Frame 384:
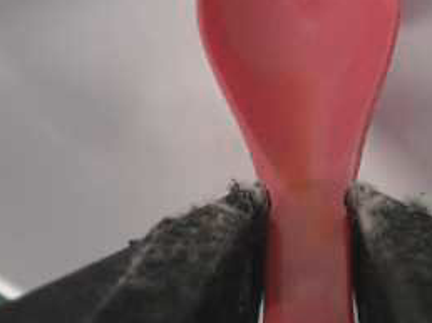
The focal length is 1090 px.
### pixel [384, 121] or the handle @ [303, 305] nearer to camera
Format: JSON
{"estimate": "handle @ [303, 305]"}

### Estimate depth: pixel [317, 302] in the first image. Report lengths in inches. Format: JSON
{"estimate_in": 6.0}

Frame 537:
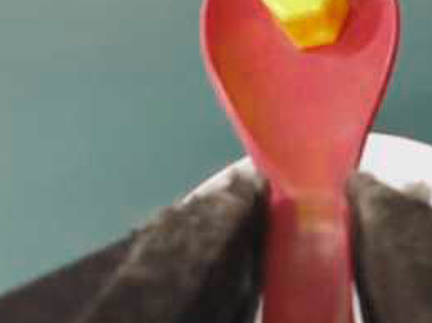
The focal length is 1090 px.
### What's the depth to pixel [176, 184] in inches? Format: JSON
{"estimate_in": 19.0}

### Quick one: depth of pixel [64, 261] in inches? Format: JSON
{"estimate_in": 18.8}

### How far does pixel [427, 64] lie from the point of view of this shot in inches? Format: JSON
{"estimate_in": 18.9}

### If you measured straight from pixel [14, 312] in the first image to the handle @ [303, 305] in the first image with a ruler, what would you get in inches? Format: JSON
{"estimate_in": 2.4}

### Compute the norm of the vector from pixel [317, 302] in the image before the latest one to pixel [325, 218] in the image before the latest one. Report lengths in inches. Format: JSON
{"estimate_in": 0.6}

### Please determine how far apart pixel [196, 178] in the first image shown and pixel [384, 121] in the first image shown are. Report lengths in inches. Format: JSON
{"estimate_in": 1.4}

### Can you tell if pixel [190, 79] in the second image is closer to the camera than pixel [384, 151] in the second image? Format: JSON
{"estimate": false}

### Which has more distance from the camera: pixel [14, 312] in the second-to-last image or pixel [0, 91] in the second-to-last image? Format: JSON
{"estimate": "pixel [0, 91] in the second-to-last image"}

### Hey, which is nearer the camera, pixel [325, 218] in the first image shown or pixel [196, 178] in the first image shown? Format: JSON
{"estimate": "pixel [325, 218] in the first image shown"}

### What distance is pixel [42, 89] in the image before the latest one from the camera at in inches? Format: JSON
{"estimate_in": 8.3}

